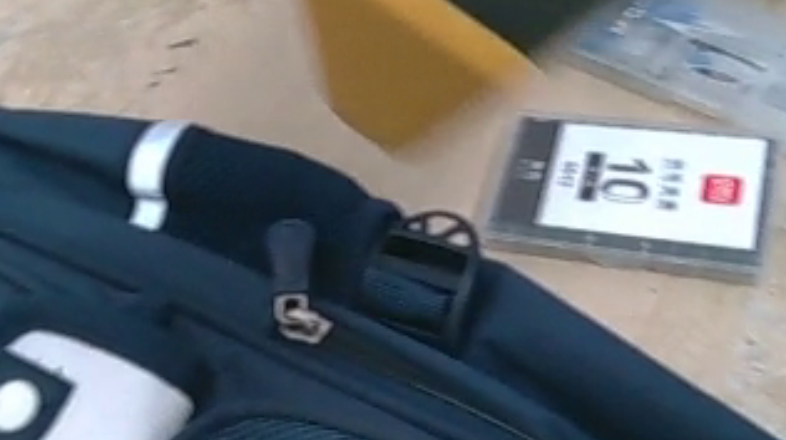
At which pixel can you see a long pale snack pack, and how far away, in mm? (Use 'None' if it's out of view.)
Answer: None
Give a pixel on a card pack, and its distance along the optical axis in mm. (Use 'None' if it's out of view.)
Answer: (x=633, y=197), 313mm
